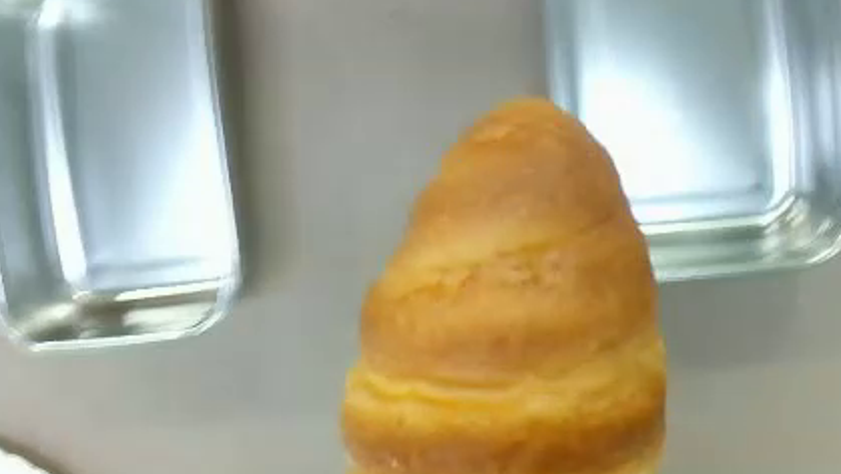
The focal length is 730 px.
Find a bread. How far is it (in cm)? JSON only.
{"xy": [508, 378], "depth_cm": 10.6}
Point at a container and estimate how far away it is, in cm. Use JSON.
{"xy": [701, 47], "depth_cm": 30.6}
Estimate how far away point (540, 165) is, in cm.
10.8
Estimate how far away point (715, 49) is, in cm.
30.6
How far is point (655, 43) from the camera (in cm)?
30.7
